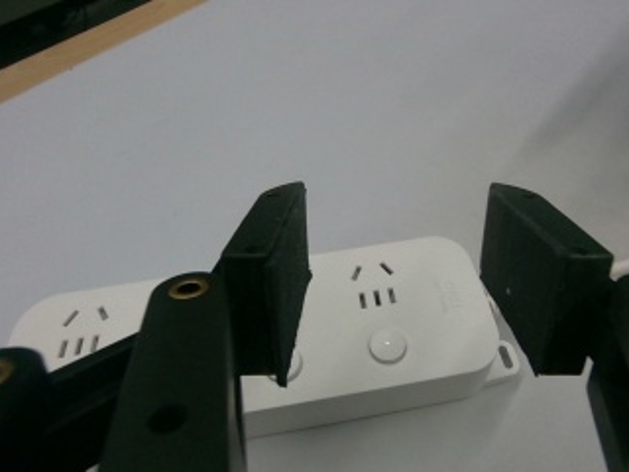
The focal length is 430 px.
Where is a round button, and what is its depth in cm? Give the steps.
Location: (388, 343)
Edge pixels: (370, 346), (405, 346)
Size in pixels = 405 - 370 = 35 px
Real size ≈ 1.4 cm
Distance = focal length * real size / size in pixels = 430 * 1.4 / 35 = 17.2 cm
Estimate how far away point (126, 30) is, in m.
0.428
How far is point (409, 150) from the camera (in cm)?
28.8
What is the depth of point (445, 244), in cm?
20.0
